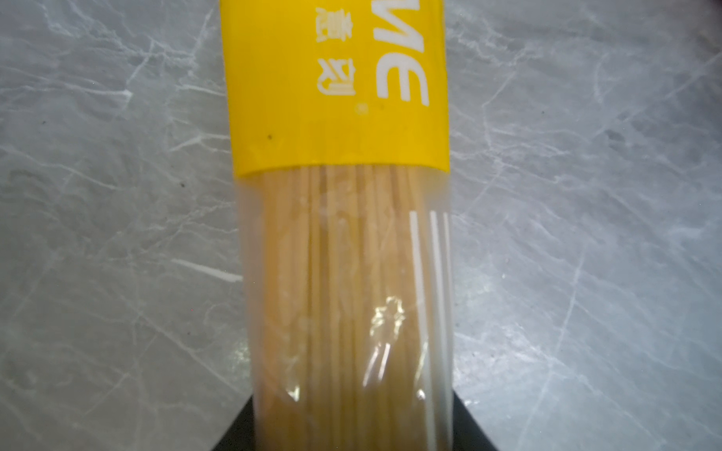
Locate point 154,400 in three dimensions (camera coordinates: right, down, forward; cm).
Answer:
(-8.1, 6.4, 10.3)

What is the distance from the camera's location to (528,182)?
0.345 ft

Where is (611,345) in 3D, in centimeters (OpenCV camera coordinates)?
(9.5, 4.2, 10.5)

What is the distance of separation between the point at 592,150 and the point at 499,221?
45mm

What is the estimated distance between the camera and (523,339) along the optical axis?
0.343 feet

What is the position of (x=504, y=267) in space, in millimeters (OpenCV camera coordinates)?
(55, 15, 105)

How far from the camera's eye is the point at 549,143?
0.346 ft

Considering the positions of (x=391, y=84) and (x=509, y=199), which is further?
(x=509, y=199)

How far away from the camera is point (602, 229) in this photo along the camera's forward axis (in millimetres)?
105

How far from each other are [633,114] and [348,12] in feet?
0.383

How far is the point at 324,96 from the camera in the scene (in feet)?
0.234

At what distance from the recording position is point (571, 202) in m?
0.105

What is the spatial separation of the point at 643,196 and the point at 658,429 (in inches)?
3.23

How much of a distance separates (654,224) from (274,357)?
0.144 m

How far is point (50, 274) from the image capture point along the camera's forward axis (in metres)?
0.103

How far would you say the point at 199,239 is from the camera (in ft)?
0.341

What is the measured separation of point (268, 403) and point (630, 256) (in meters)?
0.136

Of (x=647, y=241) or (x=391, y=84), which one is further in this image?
(x=647, y=241)

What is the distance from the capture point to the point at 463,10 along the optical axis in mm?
106

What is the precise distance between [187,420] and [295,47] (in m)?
0.131
